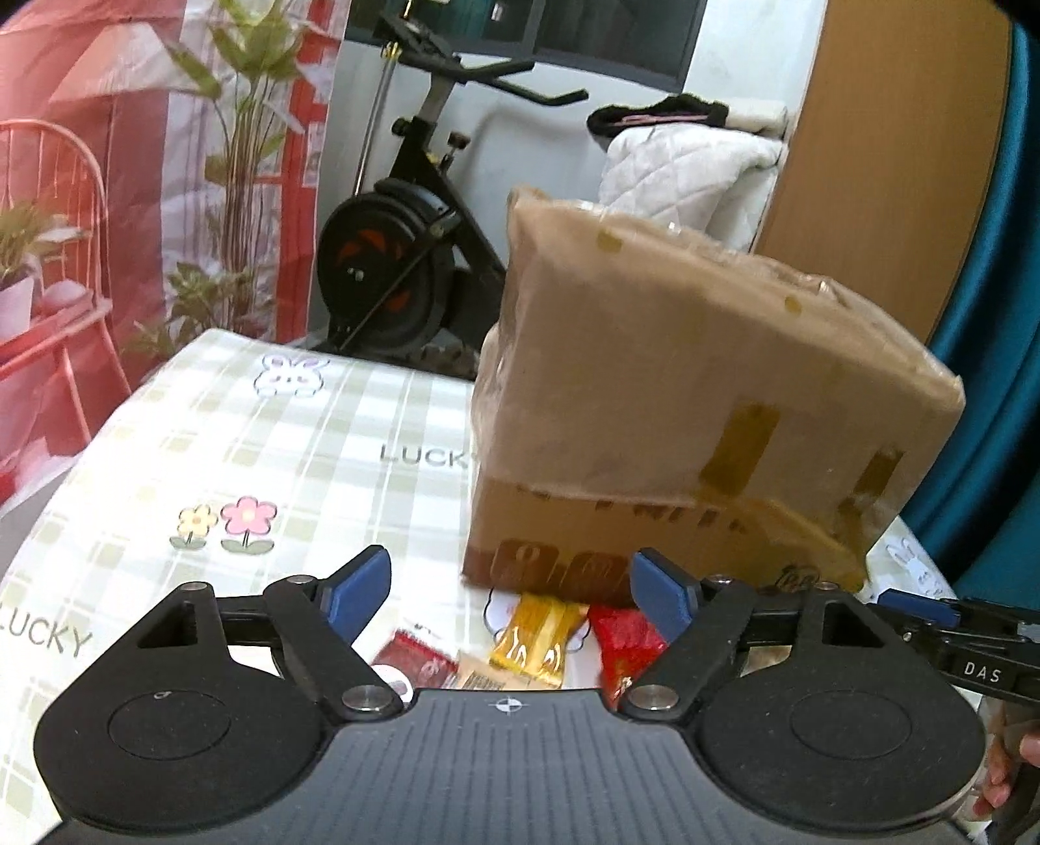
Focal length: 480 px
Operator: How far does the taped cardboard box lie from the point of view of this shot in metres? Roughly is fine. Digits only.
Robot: 0.21
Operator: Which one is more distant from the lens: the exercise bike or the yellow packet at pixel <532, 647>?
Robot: exercise bike
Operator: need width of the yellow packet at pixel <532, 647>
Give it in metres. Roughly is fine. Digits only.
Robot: 0.04
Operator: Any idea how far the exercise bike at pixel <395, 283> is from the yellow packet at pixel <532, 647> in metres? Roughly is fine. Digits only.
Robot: 1.14
